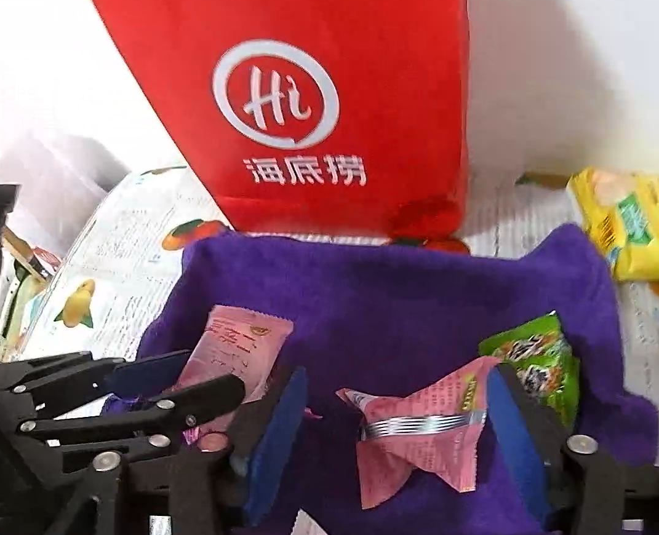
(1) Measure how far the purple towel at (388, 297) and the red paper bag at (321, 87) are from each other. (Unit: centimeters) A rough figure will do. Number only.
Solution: 15
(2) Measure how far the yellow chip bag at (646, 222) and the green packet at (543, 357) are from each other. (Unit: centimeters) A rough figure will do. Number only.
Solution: 15
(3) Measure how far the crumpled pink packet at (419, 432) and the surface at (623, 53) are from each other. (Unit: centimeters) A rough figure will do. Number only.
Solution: 33
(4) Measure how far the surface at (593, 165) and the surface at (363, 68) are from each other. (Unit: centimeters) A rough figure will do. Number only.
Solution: 27
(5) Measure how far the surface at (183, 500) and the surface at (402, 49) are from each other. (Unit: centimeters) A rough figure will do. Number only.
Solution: 20
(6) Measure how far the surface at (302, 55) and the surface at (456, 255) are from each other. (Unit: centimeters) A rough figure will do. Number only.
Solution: 17
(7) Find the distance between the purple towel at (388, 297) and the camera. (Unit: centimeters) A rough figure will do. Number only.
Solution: 28
